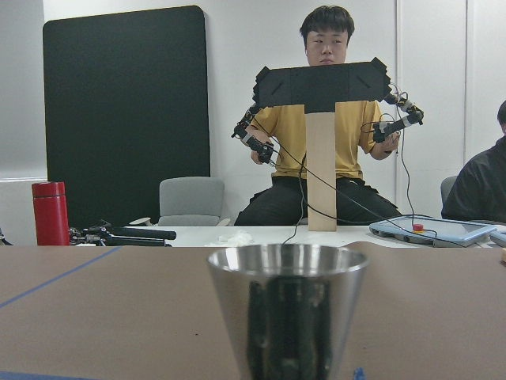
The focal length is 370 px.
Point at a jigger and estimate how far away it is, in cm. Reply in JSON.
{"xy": [274, 309], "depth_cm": 20.6}
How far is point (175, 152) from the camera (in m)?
2.492
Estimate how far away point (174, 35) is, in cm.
244.8
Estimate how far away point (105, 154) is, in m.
2.548
